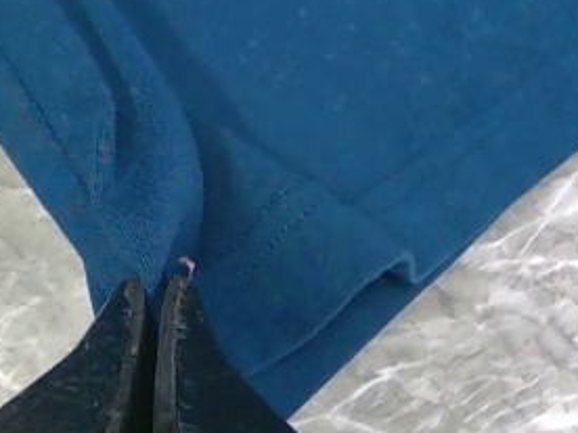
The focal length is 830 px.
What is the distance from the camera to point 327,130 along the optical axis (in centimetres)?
24.1

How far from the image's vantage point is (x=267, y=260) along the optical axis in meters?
0.22

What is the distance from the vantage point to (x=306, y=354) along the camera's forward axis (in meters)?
0.24

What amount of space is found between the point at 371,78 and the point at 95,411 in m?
0.17

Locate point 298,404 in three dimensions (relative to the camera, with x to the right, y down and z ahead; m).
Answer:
(0.002, 0.057, 0.251)

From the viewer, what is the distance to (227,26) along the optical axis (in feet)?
0.75

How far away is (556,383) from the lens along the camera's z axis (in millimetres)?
289

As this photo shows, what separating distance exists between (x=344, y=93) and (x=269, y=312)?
0.222 feet

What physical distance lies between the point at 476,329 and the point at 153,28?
14.2 centimetres

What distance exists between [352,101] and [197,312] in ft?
0.43

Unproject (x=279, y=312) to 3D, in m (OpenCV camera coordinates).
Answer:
(-0.003, 0.026, 0.224)

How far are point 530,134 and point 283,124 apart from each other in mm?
79

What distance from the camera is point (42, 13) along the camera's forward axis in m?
0.20

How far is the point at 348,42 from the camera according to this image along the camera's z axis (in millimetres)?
239

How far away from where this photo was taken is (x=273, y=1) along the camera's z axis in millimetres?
230

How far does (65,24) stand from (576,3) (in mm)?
152

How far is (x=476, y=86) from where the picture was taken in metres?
0.25

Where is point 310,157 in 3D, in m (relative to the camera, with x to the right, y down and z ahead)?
(0.006, -0.017, 0.239)
